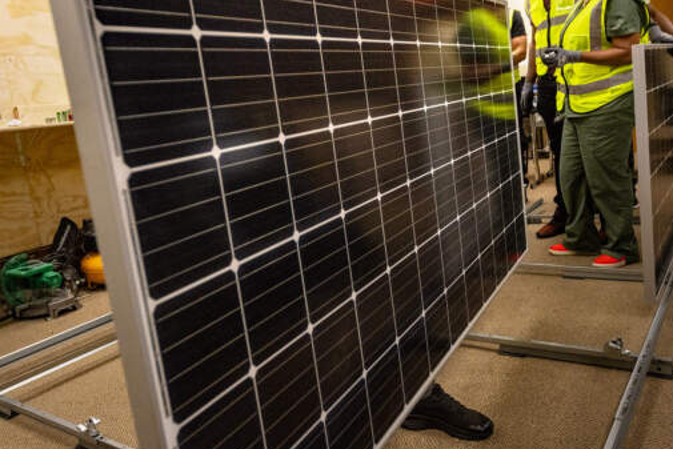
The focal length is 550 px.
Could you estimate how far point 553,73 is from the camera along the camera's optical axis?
3.26 meters

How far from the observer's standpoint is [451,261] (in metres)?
1.42

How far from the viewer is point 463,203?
4.86ft

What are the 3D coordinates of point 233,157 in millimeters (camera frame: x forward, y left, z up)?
(720, 135, 89)

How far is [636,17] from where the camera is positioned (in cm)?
230

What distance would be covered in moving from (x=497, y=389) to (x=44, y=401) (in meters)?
1.72

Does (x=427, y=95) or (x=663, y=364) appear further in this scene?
(x=663, y=364)

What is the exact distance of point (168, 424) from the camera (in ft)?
2.09

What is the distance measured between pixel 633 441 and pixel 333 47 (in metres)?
1.39

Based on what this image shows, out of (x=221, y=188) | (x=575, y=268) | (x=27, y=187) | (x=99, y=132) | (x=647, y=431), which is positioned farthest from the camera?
(x=27, y=187)

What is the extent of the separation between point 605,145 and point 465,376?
127 centimetres

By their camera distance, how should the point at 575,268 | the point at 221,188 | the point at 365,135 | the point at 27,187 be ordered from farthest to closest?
the point at 27,187 > the point at 575,268 > the point at 365,135 > the point at 221,188

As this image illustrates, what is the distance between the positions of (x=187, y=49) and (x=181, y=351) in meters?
0.35

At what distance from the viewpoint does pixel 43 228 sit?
3.77m

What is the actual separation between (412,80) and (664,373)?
1385mm

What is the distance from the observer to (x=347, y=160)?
969mm

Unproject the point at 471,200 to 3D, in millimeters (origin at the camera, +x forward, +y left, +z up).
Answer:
(1537, -374, 71)

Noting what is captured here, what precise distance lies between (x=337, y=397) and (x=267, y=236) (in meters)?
0.35

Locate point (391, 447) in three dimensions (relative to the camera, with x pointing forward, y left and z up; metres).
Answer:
(1.68, -0.16, -0.65)

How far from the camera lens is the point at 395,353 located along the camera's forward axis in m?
1.16

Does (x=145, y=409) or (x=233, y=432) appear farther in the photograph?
(x=233, y=432)

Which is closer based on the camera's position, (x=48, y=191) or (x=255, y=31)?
(x=255, y=31)

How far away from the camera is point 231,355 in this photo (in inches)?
28.8
